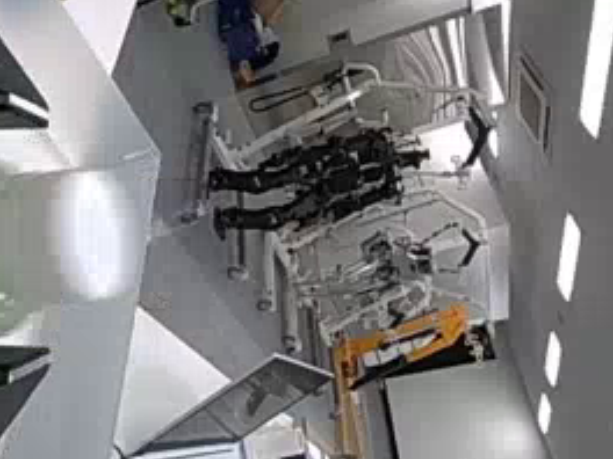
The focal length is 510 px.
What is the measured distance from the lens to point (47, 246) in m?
0.142

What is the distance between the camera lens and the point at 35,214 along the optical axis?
5.62 inches

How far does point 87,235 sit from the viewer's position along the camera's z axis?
14.7cm

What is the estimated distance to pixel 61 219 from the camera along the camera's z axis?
0.143 metres

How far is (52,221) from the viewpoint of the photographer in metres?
0.142

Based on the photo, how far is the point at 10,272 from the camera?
14.4cm

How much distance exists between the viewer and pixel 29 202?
0.144 metres
